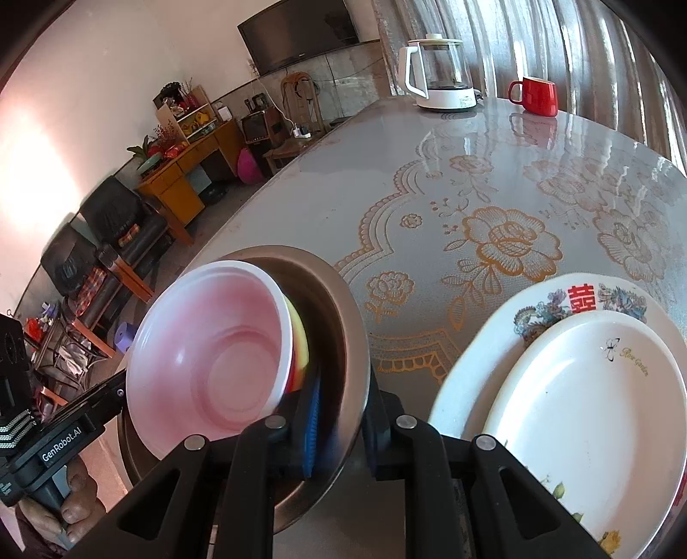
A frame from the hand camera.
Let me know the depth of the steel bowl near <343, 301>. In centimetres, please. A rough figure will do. Relative to the camera, the steel bowl near <343, 301> sits at a depth of 12 cm.
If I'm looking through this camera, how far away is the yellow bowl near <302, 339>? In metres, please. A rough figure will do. In this image, the depth of the yellow bowl near <302, 339> is roughly 0.11 m.
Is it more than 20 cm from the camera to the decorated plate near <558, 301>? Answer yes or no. no
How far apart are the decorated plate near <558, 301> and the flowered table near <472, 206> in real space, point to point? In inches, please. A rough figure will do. The real-world distance between the decorated plate near <558, 301> and the flowered table near <472, 206> is approximately 6 in.
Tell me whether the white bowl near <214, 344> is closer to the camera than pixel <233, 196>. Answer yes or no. yes
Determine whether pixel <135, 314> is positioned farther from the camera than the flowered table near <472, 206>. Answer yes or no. yes
